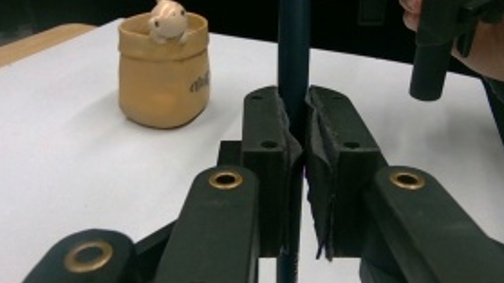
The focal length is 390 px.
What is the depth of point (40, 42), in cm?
52.2
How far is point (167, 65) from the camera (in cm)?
30.4
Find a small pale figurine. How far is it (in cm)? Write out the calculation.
Pixel: (168, 22)
Opposite edges: (150, 17), (186, 17)
Span in the image = 186 − 150 = 36 px
True span ≈ 2.5 cm
Depth = focal length × true span ÷ span in the image = 390 × 2.5 ÷ 36 = 27.1 cm
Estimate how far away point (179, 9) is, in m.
0.284
